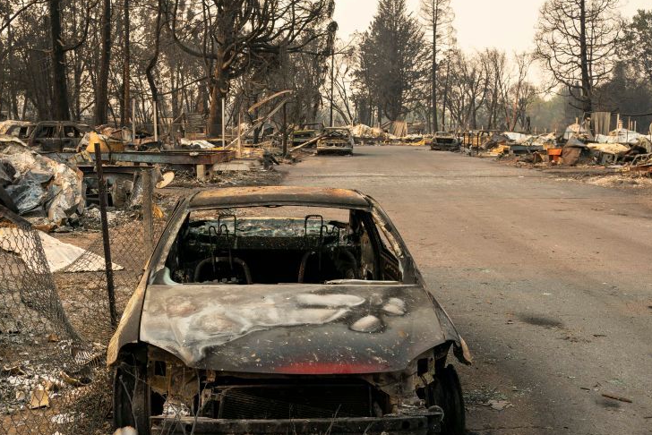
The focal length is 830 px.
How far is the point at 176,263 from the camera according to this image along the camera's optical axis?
5.36 m

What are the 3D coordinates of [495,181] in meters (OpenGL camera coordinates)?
(4.90, 1.04, -24.32)

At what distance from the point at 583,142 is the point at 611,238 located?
71.0ft

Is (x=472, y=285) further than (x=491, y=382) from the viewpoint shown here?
Yes

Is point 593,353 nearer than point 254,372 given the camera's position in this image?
No

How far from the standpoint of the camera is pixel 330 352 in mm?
3777

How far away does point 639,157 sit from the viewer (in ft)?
90.1

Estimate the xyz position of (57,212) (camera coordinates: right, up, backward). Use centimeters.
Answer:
(-461, 9, -1396)

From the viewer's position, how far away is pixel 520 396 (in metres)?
5.38

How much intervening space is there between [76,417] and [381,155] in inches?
1434

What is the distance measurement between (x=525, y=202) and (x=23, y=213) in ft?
34.4

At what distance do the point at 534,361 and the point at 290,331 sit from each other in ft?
9.31

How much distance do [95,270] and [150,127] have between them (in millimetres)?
32375

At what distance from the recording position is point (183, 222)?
5.27m

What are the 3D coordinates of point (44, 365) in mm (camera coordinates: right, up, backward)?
(-1947, -1024, -5568)

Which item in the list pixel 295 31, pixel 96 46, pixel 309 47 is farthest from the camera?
pixel 309 47

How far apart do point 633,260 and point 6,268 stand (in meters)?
7.58

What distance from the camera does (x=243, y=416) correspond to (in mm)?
3794

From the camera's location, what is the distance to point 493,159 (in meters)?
36.9

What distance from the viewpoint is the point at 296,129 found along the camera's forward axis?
152 feet

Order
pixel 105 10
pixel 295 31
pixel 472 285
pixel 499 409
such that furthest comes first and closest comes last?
pixel 295 31 → pixel 105 10 → pixel 472 285 → pixel 499 409

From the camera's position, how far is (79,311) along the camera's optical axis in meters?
7.46

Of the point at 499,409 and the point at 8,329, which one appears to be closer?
the point at 499,409
